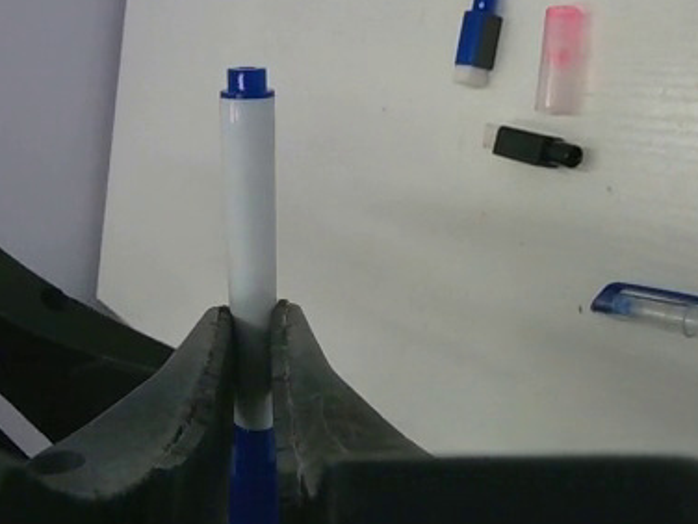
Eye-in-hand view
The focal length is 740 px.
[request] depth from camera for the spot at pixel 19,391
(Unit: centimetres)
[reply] 17.5 centimetres
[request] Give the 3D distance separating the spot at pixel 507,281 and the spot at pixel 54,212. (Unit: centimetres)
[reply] 48.8 centimetres
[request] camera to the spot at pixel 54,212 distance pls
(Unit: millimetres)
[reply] 656 millimetres
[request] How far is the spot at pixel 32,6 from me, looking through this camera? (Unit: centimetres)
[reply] 60.4 centimetres
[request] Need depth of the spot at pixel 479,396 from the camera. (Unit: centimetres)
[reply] 31.7 centimetres
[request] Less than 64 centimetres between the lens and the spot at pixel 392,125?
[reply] yes
